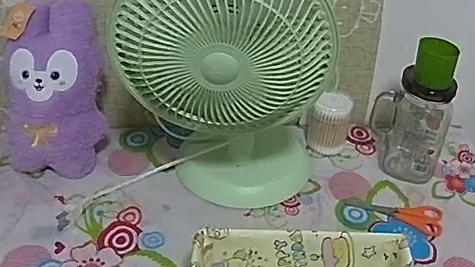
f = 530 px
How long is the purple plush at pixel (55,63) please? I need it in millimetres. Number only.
222
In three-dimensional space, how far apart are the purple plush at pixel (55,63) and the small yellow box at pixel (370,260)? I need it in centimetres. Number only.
42.5
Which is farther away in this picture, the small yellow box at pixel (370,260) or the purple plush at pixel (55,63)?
purple plush
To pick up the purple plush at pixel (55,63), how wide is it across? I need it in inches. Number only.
4.6
